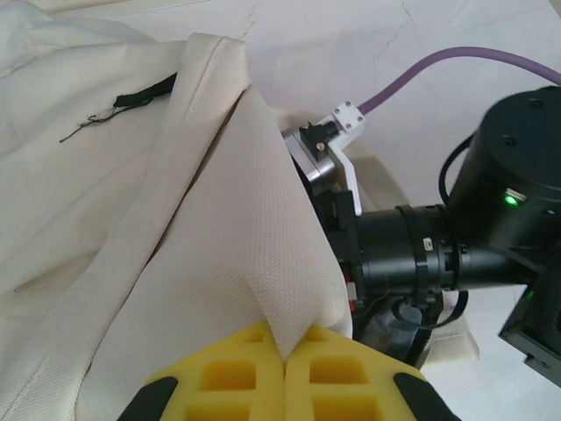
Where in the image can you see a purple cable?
[457,53]

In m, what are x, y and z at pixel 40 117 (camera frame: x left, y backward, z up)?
(0.244, -0.346, 0.092)

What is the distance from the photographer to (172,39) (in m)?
0.405

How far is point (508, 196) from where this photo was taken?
0.479 ft

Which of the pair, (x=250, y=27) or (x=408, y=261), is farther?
(x=250, y=27)

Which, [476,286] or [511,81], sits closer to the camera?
[476,286]

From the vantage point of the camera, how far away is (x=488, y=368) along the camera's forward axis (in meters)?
0.350

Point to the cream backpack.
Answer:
(219, 246)

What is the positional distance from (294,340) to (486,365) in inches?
14.50

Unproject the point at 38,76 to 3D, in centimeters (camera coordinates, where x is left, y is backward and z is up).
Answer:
(24.6, -34.5, 13.3)

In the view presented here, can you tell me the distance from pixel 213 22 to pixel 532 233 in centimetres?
41.0

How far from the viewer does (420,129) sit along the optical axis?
423 millimetres

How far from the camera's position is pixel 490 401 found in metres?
0.341

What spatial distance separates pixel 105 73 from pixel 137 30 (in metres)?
0.084

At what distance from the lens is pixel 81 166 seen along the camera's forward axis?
33.7 centimetres

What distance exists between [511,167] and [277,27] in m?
0.378

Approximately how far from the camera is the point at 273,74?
1.355 feet

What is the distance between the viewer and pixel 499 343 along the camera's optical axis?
0.360 meters

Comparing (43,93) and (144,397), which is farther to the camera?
(43,93)
